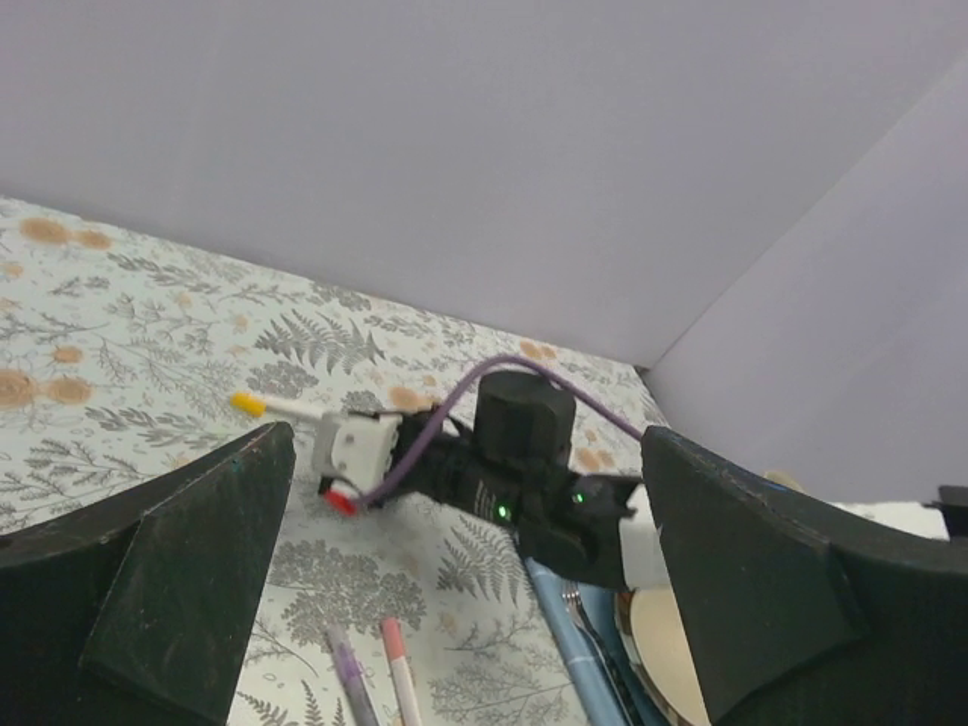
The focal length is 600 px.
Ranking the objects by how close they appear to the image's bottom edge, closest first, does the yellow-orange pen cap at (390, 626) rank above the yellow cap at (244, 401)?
yes
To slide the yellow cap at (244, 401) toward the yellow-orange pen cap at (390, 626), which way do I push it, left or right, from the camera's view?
right
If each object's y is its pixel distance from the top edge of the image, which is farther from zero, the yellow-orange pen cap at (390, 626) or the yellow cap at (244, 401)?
the yellow-orange pen cap
